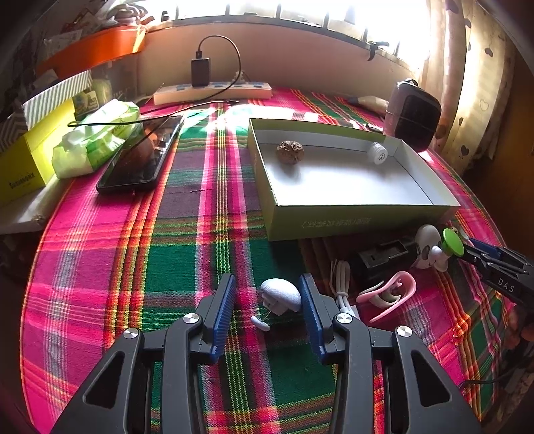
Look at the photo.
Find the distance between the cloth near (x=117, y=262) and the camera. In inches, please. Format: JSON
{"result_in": 4.8}
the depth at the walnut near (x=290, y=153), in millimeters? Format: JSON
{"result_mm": 197}
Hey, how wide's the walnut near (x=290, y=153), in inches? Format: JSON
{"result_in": 1.1}
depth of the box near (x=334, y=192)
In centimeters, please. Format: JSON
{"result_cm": 19.5}
